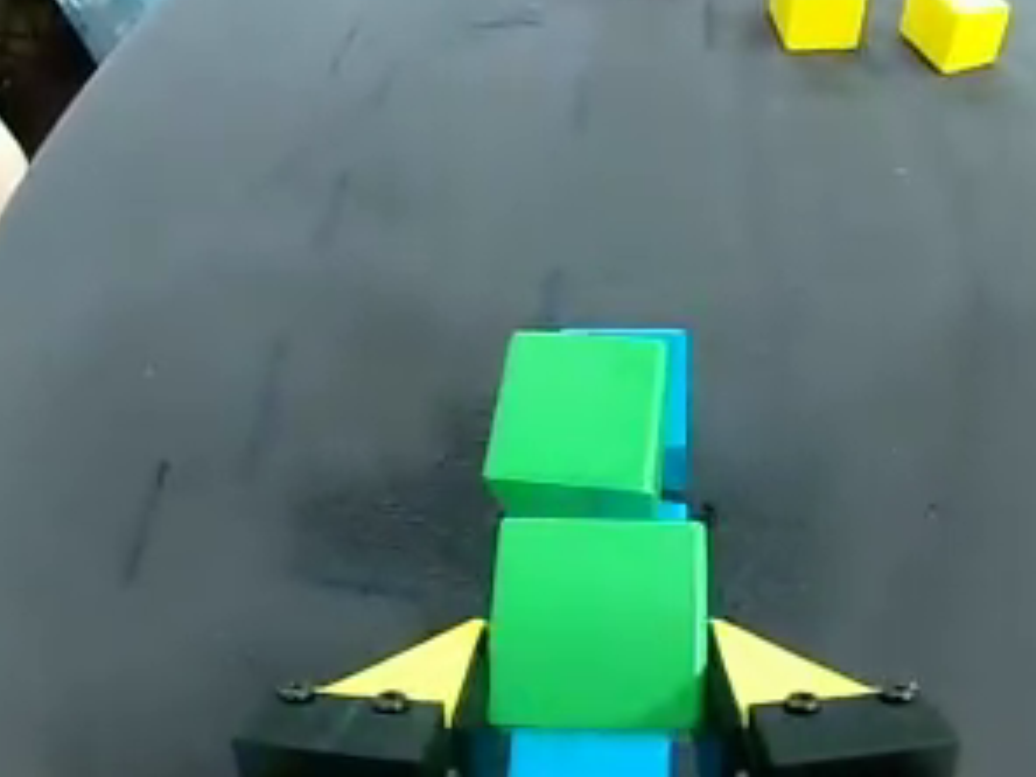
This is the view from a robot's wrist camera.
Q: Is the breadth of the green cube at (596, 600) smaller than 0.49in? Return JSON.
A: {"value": false}
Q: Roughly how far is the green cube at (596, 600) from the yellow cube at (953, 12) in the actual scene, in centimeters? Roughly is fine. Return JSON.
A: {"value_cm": 25}
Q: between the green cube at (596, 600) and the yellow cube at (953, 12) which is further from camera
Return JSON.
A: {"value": "yellow cube"}
